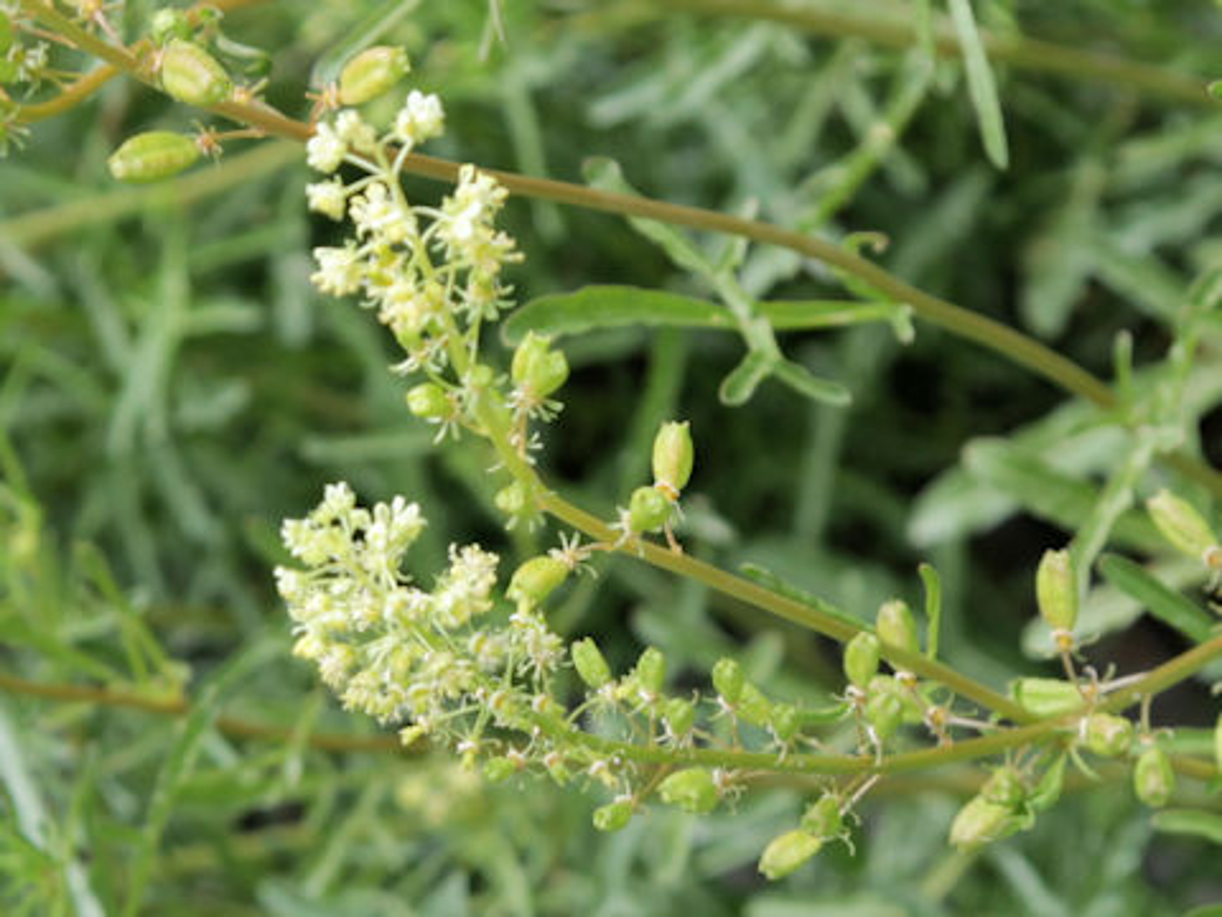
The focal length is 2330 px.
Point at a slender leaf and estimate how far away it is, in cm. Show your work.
Position in the image: (1157, 597)
Edge pixels: (1103, 559), (1210, 632)
Span in pixels = √((1210 - 1103)² + (632 - 559)²) = 130 px
Real span ≈ 1.6 cm
Distance = focal length × real span / span in pixels = 2330 × 1.6 / 130 = 28.7 cm
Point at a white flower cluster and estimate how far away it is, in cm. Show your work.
Position in the image: (406, 620)
Edge pixels: (283, 536), (528, 704)
Span in pixels = √((528 - 283)² + (704 - 536)²) = 297 px
Real span ≈ 2.9 cm
Distance = focal length × real span / span in pixels = 2330 × 2.9 / 297 = 22.8 cm
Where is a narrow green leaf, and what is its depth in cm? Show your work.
Position in the image: (675, 312)
Edge pixels: (502, 322), (905, 312)
Span in pixels = √((905 - 502)² + (322 - 312)²) = 403 px
Real span ≈ 5.2 cm
Distance = focal length × real span / span in pixels = 2330 × 5.2 / 403 = 30.1 cm
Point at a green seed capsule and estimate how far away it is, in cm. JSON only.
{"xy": [151, 156], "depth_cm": 24.4}
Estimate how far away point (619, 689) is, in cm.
23.5
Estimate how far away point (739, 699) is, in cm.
24.1
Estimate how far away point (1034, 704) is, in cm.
24.9
